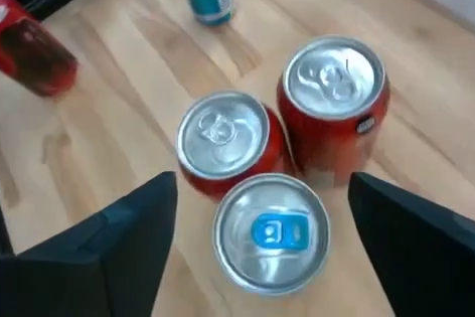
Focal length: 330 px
(1) The glossy metal can located at [273, 220] width (cm)?
Solution: about 5.1 cm
(2) What's the depth to the glossy metal can located at [273, 220] (cm)?
Solution: about 14.5 cm
